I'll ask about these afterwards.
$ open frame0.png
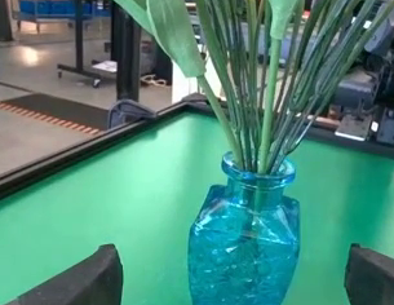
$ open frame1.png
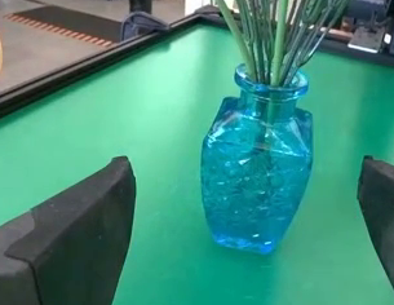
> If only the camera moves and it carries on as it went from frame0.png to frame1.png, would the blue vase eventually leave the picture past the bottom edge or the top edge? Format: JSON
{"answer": "the top edge"}
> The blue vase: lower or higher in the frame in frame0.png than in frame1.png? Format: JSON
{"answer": "lower"}
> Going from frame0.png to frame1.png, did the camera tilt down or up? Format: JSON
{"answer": "down"}
